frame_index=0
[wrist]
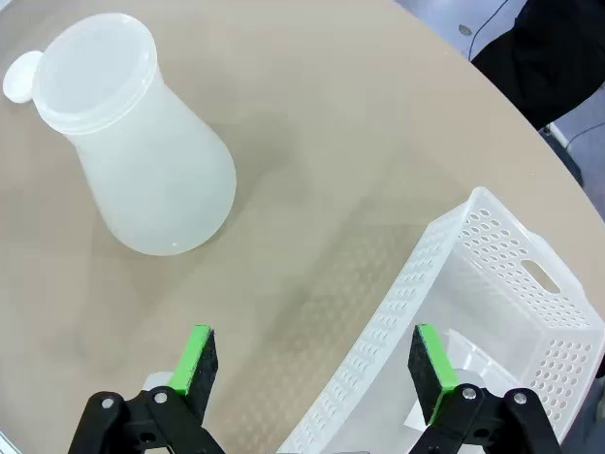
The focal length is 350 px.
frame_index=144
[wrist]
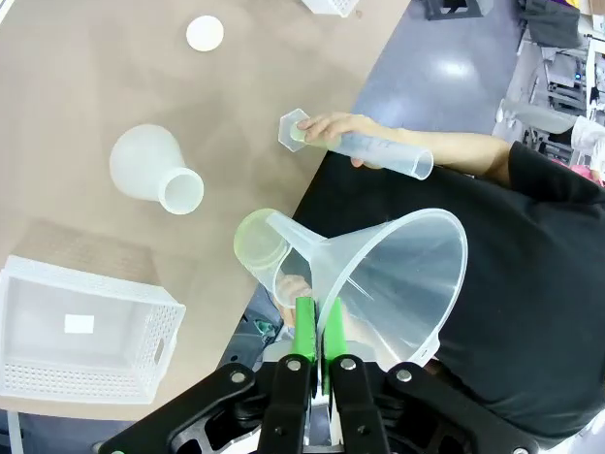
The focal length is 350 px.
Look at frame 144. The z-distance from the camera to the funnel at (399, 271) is 187 millimeters.
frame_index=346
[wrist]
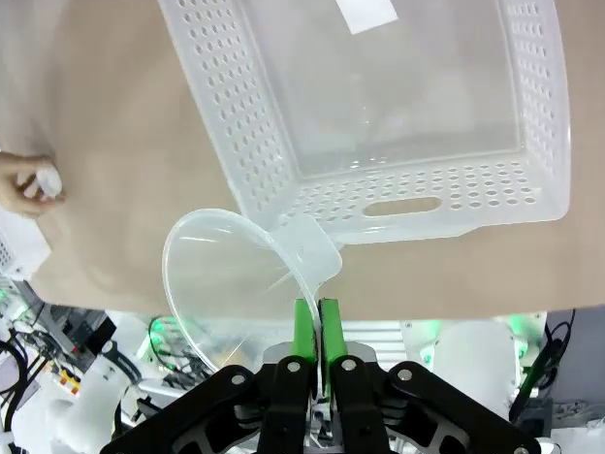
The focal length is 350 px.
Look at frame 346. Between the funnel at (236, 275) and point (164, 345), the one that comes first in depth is the funnel at (236, 275).
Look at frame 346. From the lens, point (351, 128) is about 267 millimeters away.
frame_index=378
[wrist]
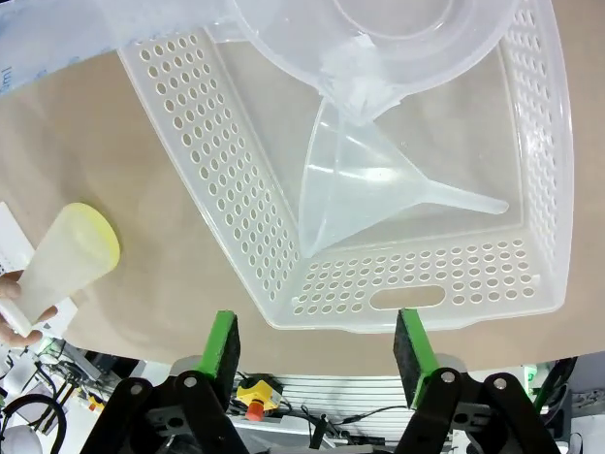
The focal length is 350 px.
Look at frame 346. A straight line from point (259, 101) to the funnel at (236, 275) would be 144 millimeters long.
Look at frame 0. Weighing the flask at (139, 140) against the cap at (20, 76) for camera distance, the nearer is the flask.
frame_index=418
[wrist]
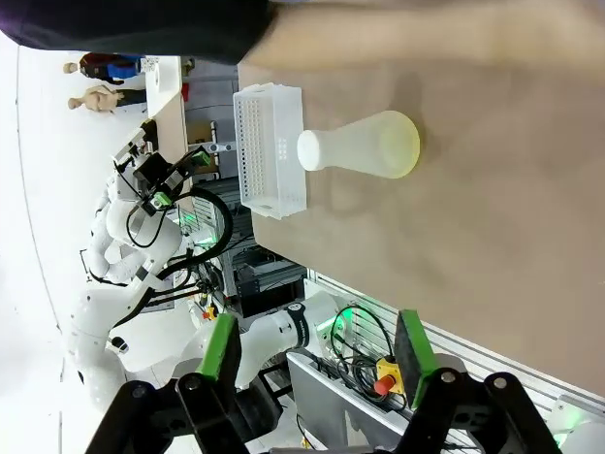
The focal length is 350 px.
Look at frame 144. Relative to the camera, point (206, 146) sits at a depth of 513 millimeters.
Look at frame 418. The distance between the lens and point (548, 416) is 462 millimeters.
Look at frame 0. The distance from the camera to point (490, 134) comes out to 320 millimeters.
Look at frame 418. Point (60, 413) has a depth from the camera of 2850 millimeters.
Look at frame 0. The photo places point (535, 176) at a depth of 326 millimeters.
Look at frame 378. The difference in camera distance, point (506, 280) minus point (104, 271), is -171 millimeters.
